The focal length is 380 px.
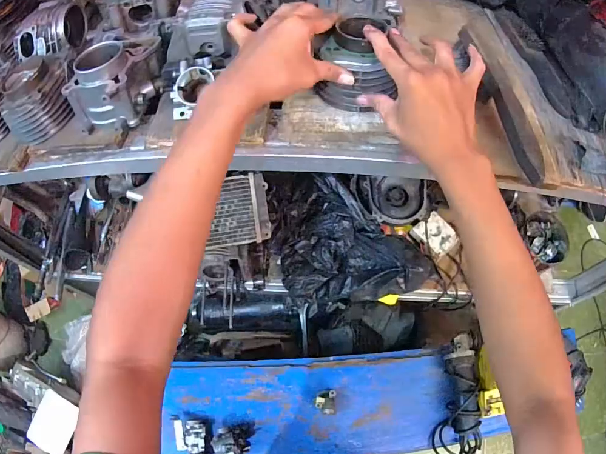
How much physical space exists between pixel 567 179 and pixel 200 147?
43.1cm

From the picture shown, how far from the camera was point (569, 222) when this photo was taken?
1.552 metres

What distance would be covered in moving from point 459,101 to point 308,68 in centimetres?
14.4

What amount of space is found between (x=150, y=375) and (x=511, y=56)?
647 mm

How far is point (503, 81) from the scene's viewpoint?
0.388m

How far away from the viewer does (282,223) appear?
2.939ft

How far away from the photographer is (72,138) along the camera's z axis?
417mm

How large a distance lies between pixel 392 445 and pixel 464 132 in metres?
0.784

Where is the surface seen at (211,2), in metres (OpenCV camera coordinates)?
(-0.108, -0.269, 0.377)

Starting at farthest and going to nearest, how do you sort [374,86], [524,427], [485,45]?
[485,45] → [374,86] → [524,427]

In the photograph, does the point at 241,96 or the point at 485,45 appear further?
the point at 485,45

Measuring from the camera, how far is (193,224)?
0.294 m

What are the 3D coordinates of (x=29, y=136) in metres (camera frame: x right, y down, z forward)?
(-0.380, -0.141, 0.410)

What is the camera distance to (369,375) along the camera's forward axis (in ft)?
2.852

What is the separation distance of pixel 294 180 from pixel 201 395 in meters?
0.593

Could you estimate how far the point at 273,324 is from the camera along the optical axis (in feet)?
4.180

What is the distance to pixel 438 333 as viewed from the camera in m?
1.057

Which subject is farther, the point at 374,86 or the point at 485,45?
the point at 485,45

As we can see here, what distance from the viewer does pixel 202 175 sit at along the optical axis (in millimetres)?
292

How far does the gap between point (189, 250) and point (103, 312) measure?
8.6 cm

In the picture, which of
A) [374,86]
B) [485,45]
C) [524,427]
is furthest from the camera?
[485,45]

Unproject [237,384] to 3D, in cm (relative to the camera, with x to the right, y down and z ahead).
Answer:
(-16.4, 38.1, 85.0)
